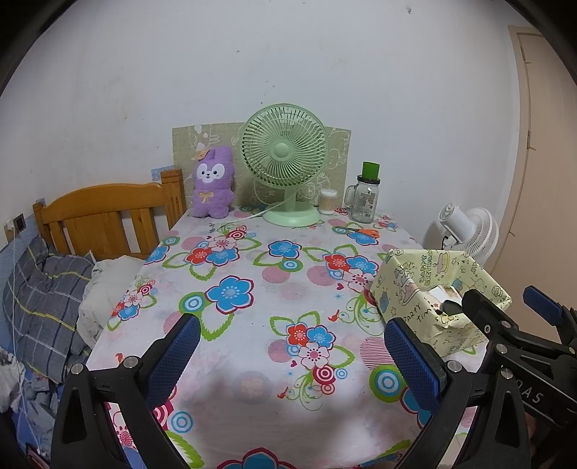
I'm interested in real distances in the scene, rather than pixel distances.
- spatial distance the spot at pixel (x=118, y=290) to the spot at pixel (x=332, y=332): 492 mm.
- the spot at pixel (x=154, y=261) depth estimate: 428 mm.
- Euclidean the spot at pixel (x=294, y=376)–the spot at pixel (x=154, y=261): 383 mm.
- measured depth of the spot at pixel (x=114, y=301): 387 mm.
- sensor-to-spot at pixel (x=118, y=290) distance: 413 mm.
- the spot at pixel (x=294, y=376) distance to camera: 242 mm.
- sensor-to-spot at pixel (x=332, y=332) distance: 305 mm.
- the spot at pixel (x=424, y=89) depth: 556 mm.
